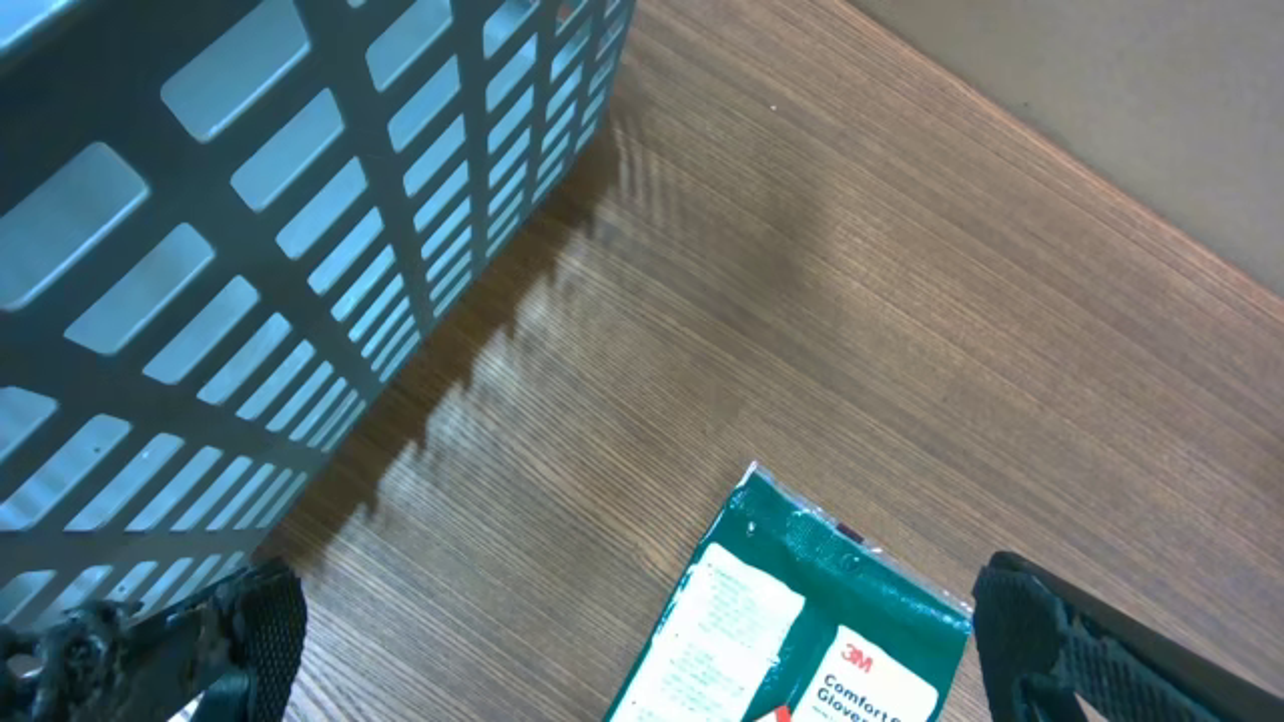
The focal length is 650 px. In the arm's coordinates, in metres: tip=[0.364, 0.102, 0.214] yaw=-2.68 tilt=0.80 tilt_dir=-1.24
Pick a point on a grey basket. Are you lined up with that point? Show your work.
Grey basket: pixel (283, 159)
Going straight down, the gripper lands at: (579, 588)
Gap right in the image: about -0.069 m
Gap up in the image: about 0.080 m
Image right, in the arm's axes = (cos(yaw), sin(yaw)) = (cos(-2.68), sin(-2.68)) = (-0.895, -0.445)
Image up, in the arm's axes = (-sin(yaw), cos(yaw)) = (0.445, -0.895)
Move = gap right * image right + gap up * image up = -0.069 * (-0.895, -0.445) + 0.080 * (0.445, -0.895) = (0.097, -0.041) m
Goal = tip + move = (0.364, 0.102) + (0.097, -0.041) = (0.461, 0.061) m
Length of the move = sqrt(0.097^2 + (-0.041)^2) = 0.105 m
Lined up (within 0.02 m)? 0.105 >= 0.02, so no
